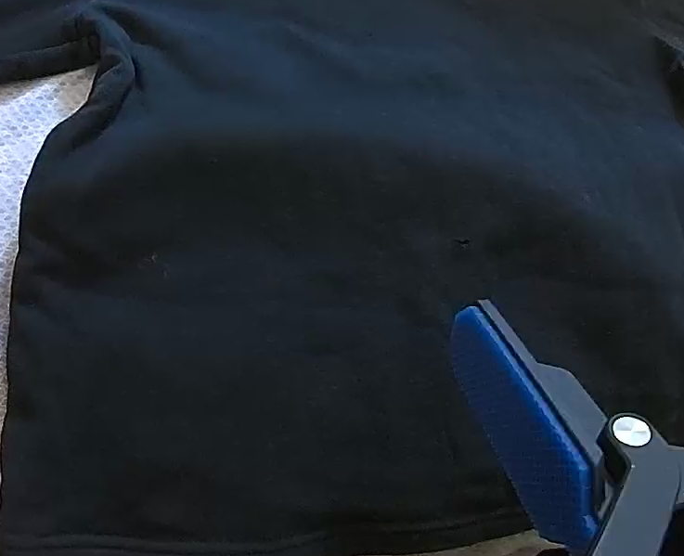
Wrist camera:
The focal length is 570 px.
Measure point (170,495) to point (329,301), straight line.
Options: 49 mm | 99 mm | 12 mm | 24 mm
99 mm

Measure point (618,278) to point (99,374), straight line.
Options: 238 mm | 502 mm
238 mm

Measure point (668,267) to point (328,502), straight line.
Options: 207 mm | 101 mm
207 mm

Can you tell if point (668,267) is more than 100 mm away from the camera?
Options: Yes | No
Yes

